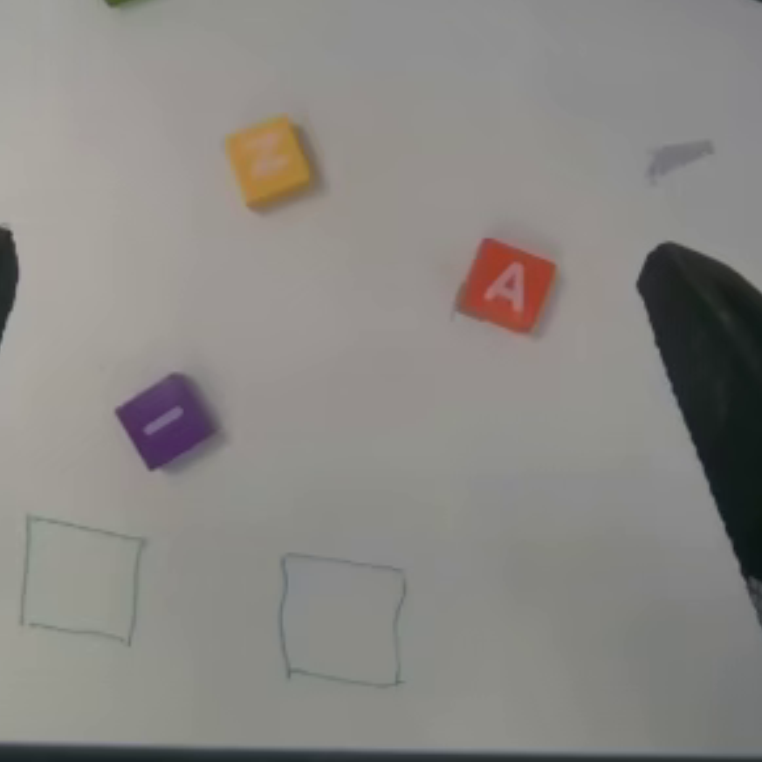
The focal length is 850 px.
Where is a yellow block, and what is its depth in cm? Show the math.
Location: (263, 147)
Edges: (255, 126), (282, 196)
Span in the image = sqrt((282 - 255)^2 + (196 - 126)^2) = 75 px
True span: about 3.2 cm
Distance from the camera = focal length * true span / span in the image = 850 * 3.2 / 75 = 36.3 cm
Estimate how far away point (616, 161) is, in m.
0.351
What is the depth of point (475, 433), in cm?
34.7
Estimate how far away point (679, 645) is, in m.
0.330
